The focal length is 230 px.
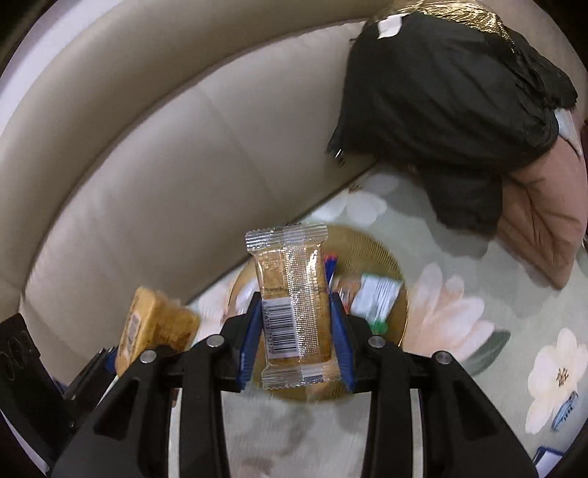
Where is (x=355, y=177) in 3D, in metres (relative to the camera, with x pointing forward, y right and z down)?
(0.472, 0.133, -0.140)

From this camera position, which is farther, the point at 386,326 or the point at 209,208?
the point at 209,208

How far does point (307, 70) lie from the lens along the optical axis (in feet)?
1.022

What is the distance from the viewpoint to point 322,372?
11.3cm

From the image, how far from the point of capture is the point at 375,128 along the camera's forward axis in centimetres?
27.1

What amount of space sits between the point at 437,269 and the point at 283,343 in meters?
0.305

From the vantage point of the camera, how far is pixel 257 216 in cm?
41.6

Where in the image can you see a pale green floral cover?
(505, 383)

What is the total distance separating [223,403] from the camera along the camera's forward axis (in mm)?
309

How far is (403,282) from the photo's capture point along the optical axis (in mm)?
258

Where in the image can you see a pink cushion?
(544, 221)

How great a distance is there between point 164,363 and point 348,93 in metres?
0.380

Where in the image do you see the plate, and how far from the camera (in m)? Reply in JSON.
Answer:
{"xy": [371, 246], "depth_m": 0.300}

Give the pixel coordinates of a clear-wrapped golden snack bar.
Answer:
(294, 305)

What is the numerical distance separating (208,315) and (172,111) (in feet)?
1.244

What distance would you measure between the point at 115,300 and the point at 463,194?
2.009 ft

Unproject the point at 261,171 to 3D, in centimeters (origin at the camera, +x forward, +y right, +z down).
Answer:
(37.1, -5.7, -11.9)

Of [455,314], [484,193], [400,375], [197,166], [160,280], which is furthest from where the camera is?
[160,280]

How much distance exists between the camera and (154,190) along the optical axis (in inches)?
11.88

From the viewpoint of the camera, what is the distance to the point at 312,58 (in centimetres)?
30.4

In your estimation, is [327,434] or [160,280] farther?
[160,280]
